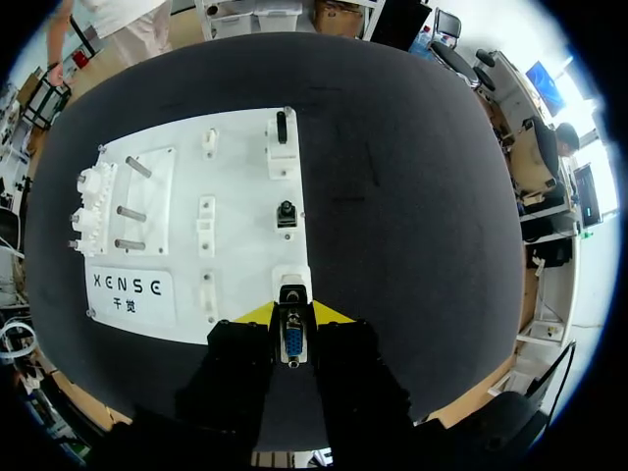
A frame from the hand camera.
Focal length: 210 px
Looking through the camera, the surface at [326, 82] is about 234 mm away.
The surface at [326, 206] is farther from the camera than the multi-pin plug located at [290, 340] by 118 mm.
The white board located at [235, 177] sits 194 mm from the camera.
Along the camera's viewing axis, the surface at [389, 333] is 196 mm out.
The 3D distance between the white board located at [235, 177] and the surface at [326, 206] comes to 96 mm.
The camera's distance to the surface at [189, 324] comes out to 169 mm.
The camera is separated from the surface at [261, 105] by 218 mm.
